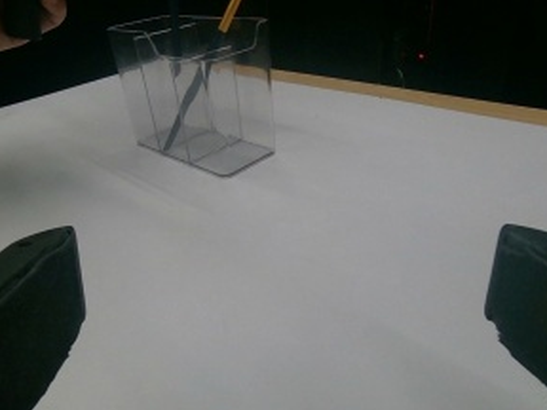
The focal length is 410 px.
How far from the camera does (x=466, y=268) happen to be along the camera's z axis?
21.3 centimetres

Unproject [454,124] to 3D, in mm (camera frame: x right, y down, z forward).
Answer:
(157, -70, 371)

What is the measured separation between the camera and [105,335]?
0.186 meters

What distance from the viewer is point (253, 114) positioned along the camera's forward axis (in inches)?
12.13

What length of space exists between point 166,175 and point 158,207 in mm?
48

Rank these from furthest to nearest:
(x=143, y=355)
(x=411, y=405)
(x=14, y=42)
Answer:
1. (x=14, y=42)
2. (x=143, y=355)
3. (x=411, y=405)

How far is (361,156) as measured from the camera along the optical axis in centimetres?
32.7

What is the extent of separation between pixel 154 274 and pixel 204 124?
12.2 cm

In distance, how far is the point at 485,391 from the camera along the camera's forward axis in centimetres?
15.5

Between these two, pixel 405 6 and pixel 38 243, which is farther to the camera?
pixel 405 6

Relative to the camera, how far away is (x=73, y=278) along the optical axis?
0.253 feet

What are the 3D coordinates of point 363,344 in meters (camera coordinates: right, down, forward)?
(0.038, 0.059, 0.176)

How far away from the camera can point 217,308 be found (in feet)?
0.646

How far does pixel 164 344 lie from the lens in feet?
0.589

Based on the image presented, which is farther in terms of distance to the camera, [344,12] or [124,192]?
[344,12]

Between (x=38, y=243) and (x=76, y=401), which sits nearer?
(x=38, y=243)

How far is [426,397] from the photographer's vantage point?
0.506 feet

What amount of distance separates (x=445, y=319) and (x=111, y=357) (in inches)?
5.82

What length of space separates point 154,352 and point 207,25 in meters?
0.260

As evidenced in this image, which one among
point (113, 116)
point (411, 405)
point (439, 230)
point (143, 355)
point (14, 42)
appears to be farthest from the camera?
point (113, 116)

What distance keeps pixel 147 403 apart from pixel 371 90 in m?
0.464

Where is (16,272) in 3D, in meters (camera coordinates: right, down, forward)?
(-0.042, 0.011, 0.064)

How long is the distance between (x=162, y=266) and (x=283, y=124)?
0.213 meters
